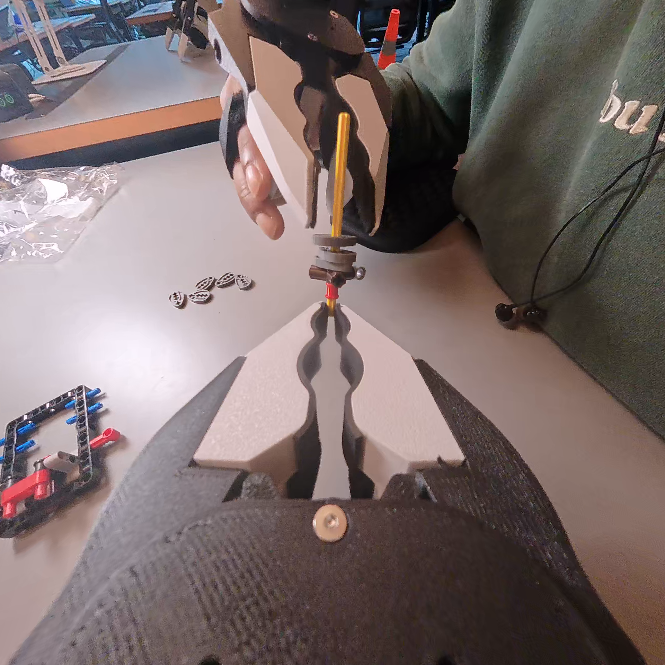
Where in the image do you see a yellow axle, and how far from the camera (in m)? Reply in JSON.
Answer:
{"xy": [340, 173], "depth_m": 0.121}

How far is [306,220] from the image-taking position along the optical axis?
0.400 feet

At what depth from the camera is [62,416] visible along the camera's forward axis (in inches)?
8.75

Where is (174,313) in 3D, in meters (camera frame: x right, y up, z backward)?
(-0.157, 0.018, -0.278)

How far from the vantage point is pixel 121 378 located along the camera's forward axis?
23.9cm

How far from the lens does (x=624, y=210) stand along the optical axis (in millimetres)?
156

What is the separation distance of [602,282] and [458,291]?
10.1 cm

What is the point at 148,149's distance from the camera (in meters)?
0.55

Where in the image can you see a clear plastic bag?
[46, 205]

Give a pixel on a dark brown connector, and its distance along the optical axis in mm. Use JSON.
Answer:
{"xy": [333, 275], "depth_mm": 129}

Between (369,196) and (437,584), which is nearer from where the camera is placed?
(437,584)

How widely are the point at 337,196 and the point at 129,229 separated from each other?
15.40 inches

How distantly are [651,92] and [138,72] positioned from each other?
103.4 centimetres

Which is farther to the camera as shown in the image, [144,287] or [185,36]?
[185,36]

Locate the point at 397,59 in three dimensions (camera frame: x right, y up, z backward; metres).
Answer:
(0.584, 2.451, -2.507)

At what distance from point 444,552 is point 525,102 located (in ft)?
0.94

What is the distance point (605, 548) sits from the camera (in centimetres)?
14.6

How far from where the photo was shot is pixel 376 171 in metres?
0.14

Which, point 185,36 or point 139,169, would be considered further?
point 185,36

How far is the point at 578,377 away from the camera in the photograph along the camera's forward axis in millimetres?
200
